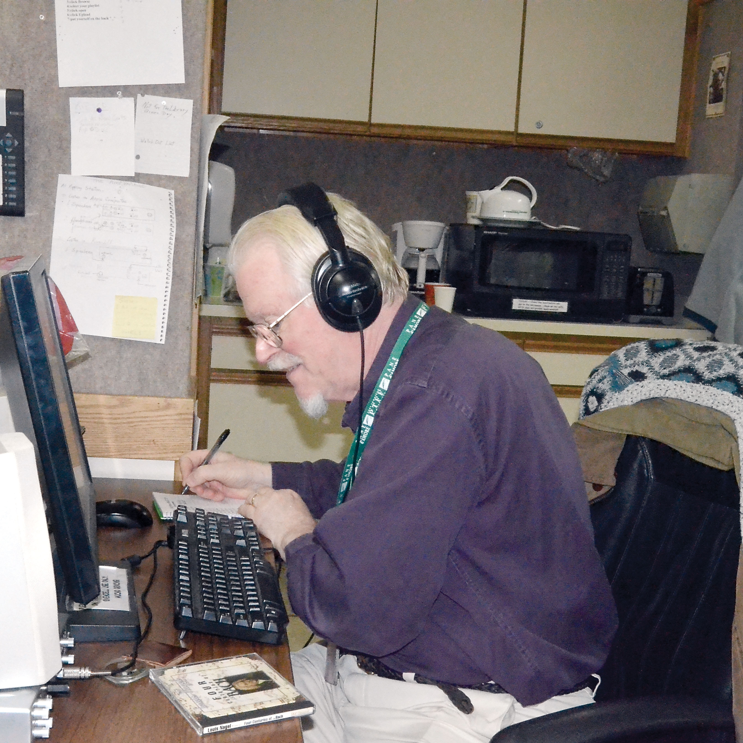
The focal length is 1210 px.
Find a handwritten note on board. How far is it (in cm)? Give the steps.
Location: (113, 256)
Edge pixels: (100, 180), (131, 339)
Span in pixels = sqrt((131 - 100)**2 + (339 - 180)**2) = 162 px
Physical span ~ 26.8 cm
Distance = focal length * physical span / span in pixels = 1210 * 26.8 / 162 = 200.2 cm
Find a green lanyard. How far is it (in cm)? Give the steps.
Location: (378, 401)
Edge pixels: (335, 504), (423, 302)
Span in pixels = sqrt((423 - 335)**2 + (504 - 302)**2) = 220 px
Physical span ~ 28.5 cm
Distance = focal length * physical span / span in pixels = 1210 * 28.5 / 220 = 156.8 cm
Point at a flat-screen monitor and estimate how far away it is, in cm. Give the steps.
Location: (51, 422)
Edge pixels: (17, 270), (87, 601)
Span in pixels = sqrt((87 - 17)**2 + (601 - 270)**2) = 338 px
Physical span ~ 34.1 cm
Distance = focal length * physical span / span in pixels = 1210 * 34.1 / 338 = 122.1 cm
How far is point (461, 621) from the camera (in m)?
1.50
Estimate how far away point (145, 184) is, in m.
1.99
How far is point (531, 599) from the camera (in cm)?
149.3
